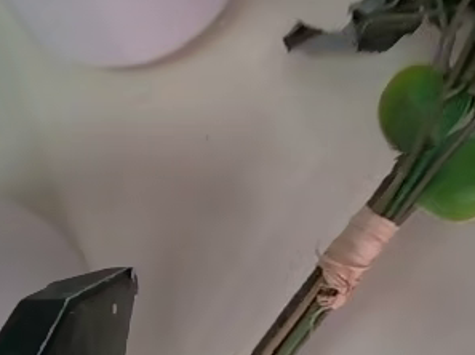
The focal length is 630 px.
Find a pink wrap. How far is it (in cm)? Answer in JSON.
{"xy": [354, 250], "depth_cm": 17.2}
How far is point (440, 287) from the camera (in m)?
0.185
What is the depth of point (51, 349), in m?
0.068
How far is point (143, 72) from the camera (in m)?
0.212
